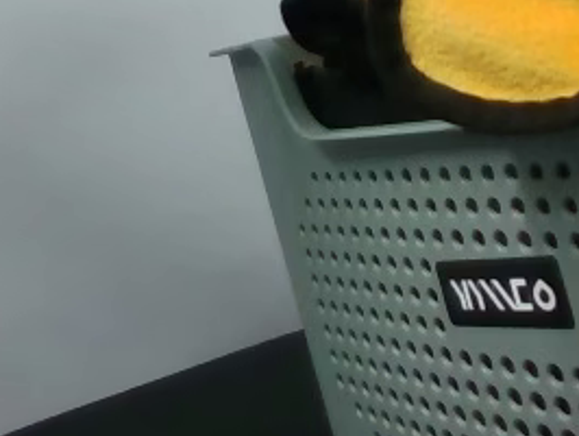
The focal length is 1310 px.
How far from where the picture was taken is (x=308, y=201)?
1.660 feet

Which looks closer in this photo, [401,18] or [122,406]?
[401,18]

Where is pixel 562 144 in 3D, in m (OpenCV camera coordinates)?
(0.076, -0.021, 0.376)

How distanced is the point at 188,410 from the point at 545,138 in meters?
0.407

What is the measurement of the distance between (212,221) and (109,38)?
0.432 ft

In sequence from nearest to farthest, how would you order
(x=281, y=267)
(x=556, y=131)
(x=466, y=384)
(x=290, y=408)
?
(x=556, y=131)
(x=466, y=384)
(x=290, y=408)
(x=281, y=267)

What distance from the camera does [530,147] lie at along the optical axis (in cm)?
38.7

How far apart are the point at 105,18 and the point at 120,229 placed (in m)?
0.128

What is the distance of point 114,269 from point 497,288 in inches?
16.27

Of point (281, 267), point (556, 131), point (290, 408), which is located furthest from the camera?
point (281, 267)

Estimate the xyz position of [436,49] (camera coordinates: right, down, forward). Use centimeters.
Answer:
(4.2, -4.8, 38.1)

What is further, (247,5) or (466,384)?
(247,5)

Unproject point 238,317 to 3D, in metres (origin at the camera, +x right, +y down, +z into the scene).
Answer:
(-0.032, 0.063, 0.837)

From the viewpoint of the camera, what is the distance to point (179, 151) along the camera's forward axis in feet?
2.667

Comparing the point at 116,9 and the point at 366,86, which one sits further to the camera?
the point at 116,9

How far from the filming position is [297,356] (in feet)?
2.641

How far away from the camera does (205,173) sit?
82.2 centimetres

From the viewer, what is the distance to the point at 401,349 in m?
0.478

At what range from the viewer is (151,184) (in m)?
0.804

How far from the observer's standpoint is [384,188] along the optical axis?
17.87 inches

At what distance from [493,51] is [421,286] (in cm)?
11.1

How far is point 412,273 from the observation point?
457 millimetres

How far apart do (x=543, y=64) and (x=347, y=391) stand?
207 millimetres
